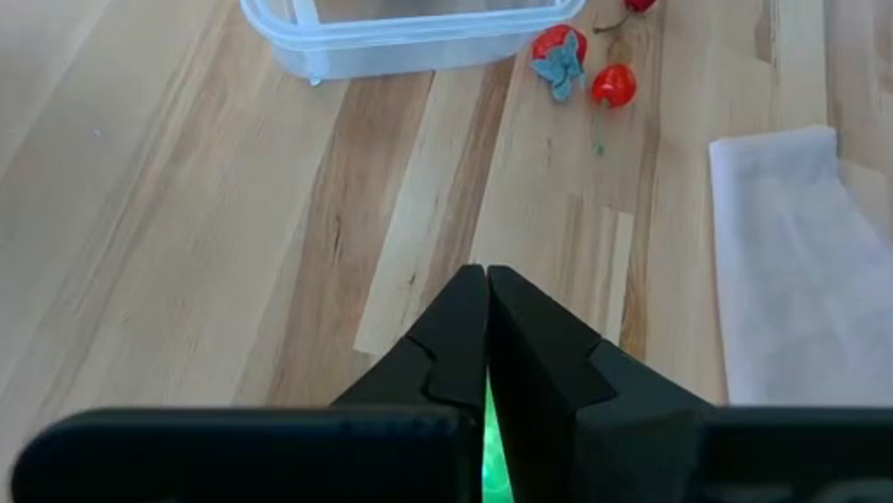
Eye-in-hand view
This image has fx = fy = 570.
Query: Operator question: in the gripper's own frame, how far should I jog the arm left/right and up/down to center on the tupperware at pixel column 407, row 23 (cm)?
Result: 2.8 to the left, 4.1 up
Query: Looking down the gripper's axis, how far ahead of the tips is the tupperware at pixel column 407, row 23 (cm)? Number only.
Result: 17.4
